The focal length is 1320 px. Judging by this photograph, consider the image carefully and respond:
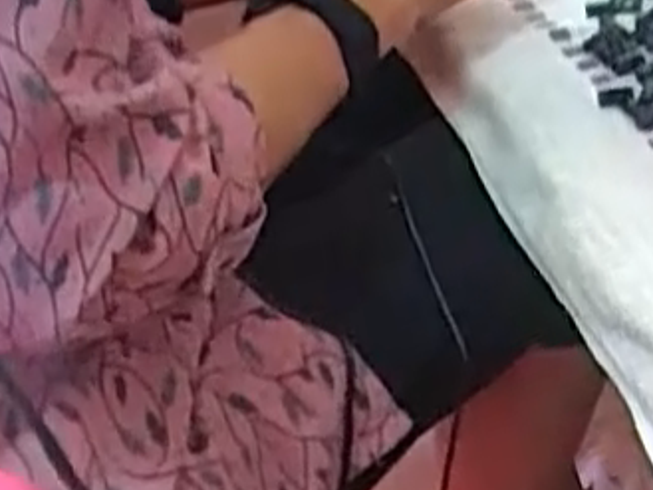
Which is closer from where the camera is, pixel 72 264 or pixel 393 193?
pixel 72 264

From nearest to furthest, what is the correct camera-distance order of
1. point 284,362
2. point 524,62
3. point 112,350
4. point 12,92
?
point 12,92, point 112,350, point 284,362, point 524,62

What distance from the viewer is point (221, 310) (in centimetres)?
60.7

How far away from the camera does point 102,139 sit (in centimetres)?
45.3

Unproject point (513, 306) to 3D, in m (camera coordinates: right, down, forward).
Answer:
(0.103, 0.034, 0.720)

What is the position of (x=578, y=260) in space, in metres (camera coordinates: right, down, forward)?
(0.109, 0.007, 0.565)

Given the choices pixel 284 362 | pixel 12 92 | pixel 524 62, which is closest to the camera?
pixel 12 92

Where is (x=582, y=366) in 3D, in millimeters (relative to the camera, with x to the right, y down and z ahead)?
(150, 71, 768)

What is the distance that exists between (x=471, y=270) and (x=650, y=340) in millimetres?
186

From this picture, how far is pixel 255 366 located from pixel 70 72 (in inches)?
8.18

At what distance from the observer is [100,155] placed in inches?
17.86

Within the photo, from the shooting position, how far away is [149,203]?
18.66 inches

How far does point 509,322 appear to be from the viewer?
72.7 cm

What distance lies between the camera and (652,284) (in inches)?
21.27

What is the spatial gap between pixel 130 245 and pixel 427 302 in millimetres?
258

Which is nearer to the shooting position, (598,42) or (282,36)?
(282,36)

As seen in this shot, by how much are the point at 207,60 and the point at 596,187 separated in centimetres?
18.8

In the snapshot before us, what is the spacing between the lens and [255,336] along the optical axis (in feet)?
2.022

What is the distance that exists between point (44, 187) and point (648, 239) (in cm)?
26.0

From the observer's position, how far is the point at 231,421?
597mm

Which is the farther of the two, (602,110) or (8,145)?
(602,110)

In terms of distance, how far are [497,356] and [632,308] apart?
0.213 metres

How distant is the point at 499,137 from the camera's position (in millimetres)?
653
